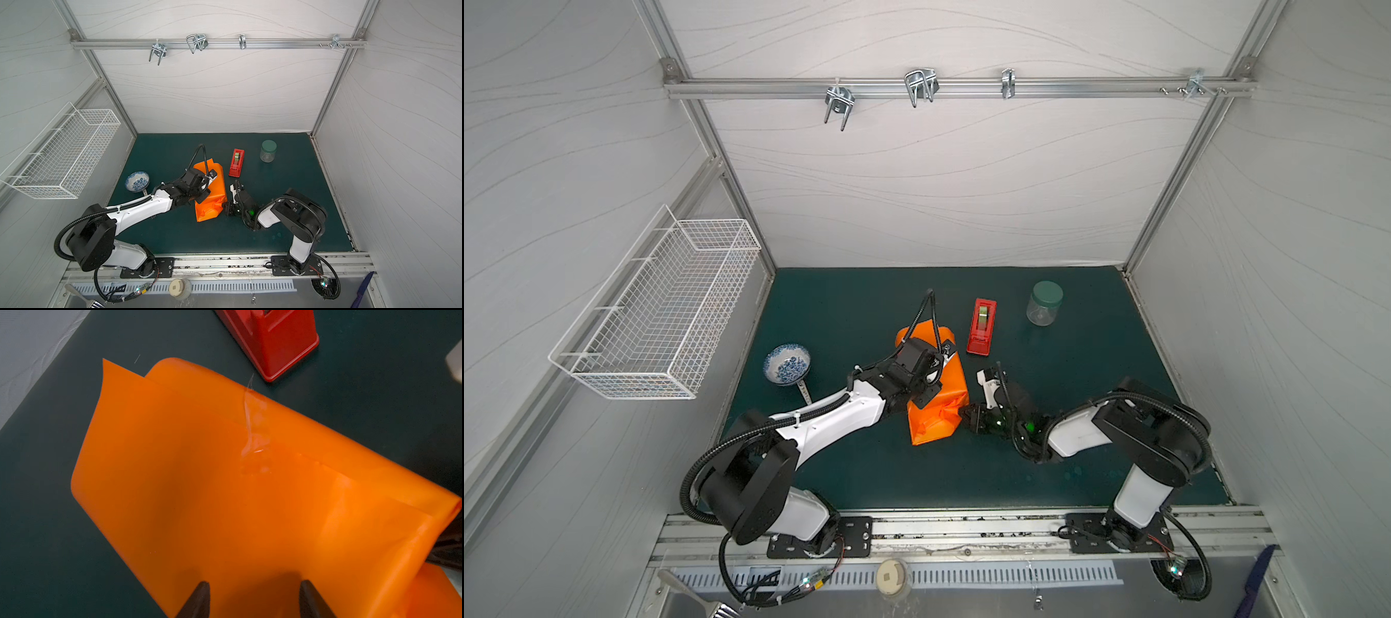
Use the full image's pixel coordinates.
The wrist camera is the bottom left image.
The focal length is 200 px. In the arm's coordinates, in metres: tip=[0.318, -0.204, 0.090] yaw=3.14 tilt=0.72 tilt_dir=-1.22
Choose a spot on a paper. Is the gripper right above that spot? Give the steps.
Paper: pixel (218, 494)
Spot straight below the gripper: (257, 593)
Gap right in the image ≈ -0.019 m
Gap up in the image ≈ 0.048 m
Image right, in the arm's axes = (cos(yaw), sin(yaw)) = (cos(3.14), sin(3.14)) = (-1.000, 0.002)
Image up, in the arm's axes = (-sin(yaw), cos(yaw)) = (-0.002, -1.000)
Move = gap right × image right + gap up × image up = -0.019 × (-1.000, 0.002) + 0.048 × (-0.002, -1.000) = (0.019, -0.048) m
Target = tip + move = (0.318, -0.204) + (0.019, -0.048) = (0.337, -0.252) m
Distance to move = √(0.019² + (-0.048)²) = 0.052 m
Lined up (within 0.02 m)? 0.052 ≥ 0.02, so no
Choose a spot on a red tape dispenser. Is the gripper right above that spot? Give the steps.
Red tape dispenser: pixel (277, 337)
Spot straight below the gripper: (257, 593)
Gap right in the image ≈ 0.010 m
Gap up in the image ≈ 0.174 m
Image right, in the arm's axes = (cos(yaw), sin(yaw)) = (cos(3.14), sin(3.14)) = (-1.000, 0.002)
Image up, in the arm's axes = (-sin(yaw), cos(yaw)) = (-0.002, -1.000)
Move = gap right × image right + gap up × image up = 0.010 × (-1.000, 0.002) + 0.174 × (-0.002, -1.000) = (-0.010, -0.174) m
Target = tip + move = (0.318, -0.204) + (-0.010, -0.174) = (0.308, -0.378) m
Distance to move = √((-0.010)² + (-0.174)²) = 0.174 m
Lined up (within 0.02 m)? 0.174 ≥ 0.02, so no
